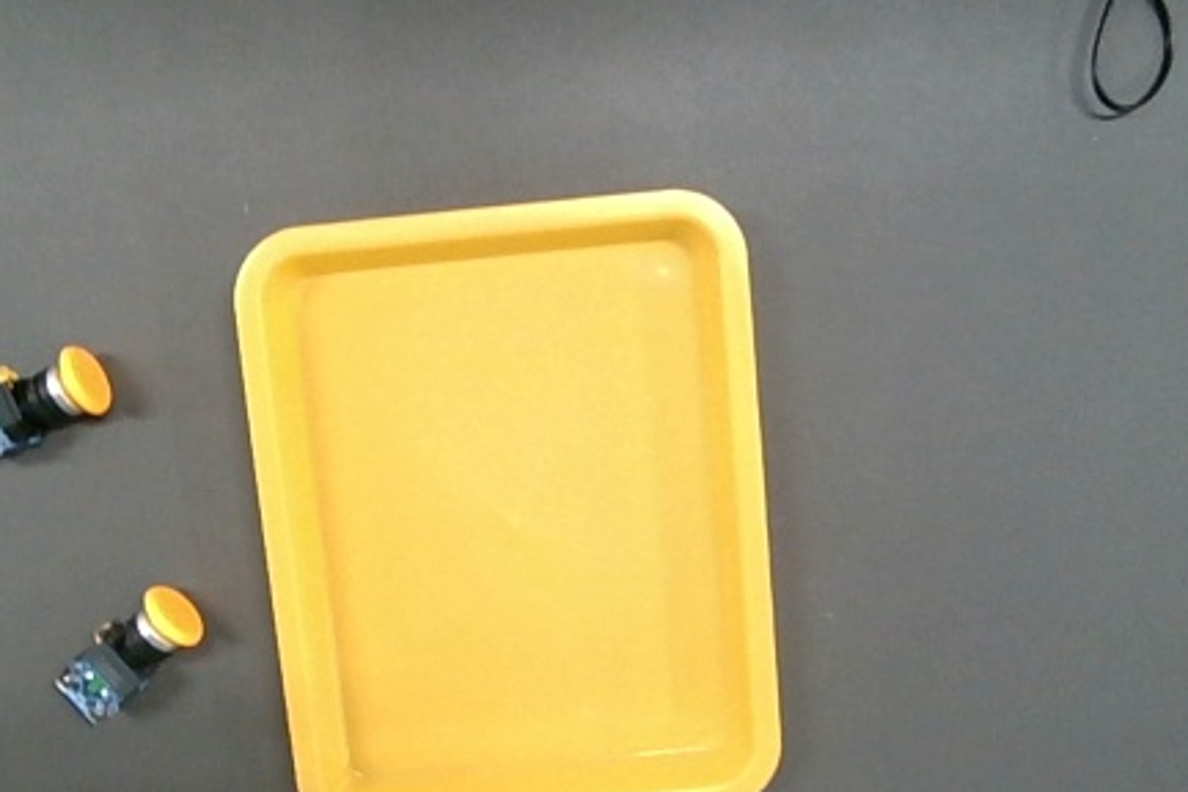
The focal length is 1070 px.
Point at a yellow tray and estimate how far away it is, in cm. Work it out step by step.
Position in the image: (510, 515)
Edge pixels: (265, 542), (766, 494)
Span in the image = √((766 − 265)² + (542 − 494)²) = 503 px
Actual span ≈ 26.6 cm
Depth = focal length × actual span ÷ span in the image = 1070 × 26.6 ÷ 503 = 56.6 cm
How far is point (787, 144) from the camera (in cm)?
56.3
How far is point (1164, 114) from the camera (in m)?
0.56
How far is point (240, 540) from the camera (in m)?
0.60
